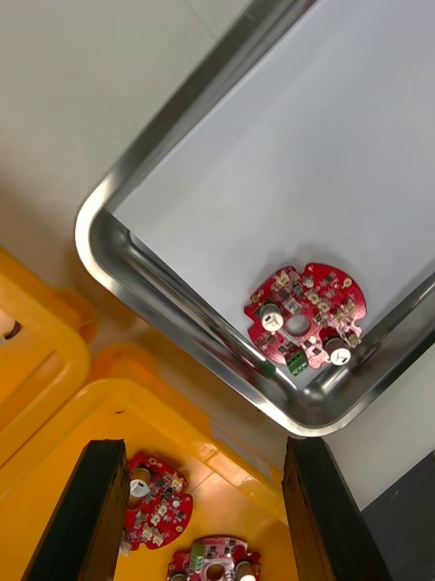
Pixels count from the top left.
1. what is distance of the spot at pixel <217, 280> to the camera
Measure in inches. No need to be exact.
around 11 inches
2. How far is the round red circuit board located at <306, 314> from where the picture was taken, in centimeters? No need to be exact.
around 28 centimeters
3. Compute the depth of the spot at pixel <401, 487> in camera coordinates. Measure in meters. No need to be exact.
around 0.35 meters
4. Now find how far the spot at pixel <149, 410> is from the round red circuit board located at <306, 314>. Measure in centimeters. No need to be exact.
around 14 centimeters
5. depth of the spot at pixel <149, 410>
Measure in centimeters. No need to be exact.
around 22 centimeters
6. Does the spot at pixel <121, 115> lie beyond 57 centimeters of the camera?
nope
